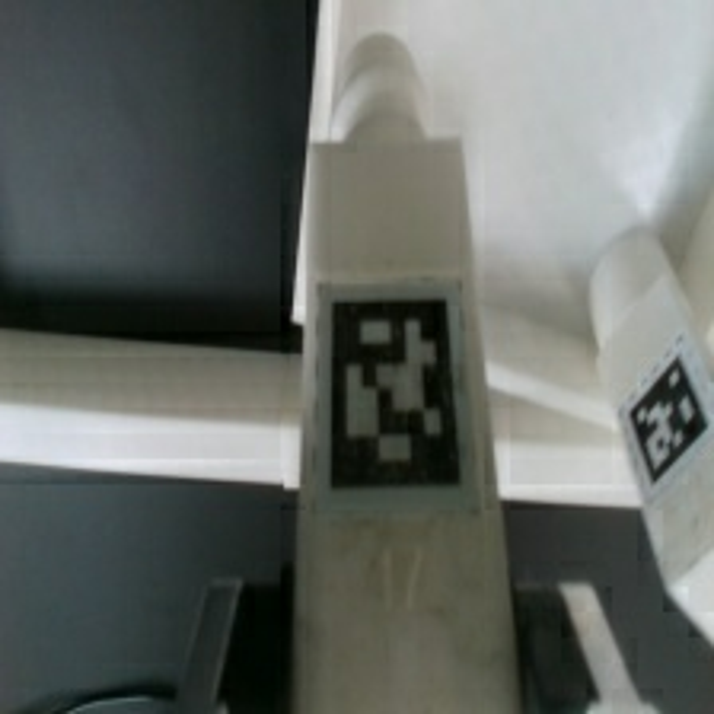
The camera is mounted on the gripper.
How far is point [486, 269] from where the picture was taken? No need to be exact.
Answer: 22 centimetres.
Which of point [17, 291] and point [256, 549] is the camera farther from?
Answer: Point [256, 549].
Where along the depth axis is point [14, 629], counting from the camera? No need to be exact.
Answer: 33 centimetres.
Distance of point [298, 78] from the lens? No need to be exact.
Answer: 20 centimetres.
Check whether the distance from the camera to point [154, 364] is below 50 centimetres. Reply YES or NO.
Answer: YES.
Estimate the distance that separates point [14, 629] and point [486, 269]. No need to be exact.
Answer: 32 centimetres.
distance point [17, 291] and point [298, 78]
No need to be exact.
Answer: 15 centimetres.
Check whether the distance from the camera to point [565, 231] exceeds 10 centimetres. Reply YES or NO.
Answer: YES.
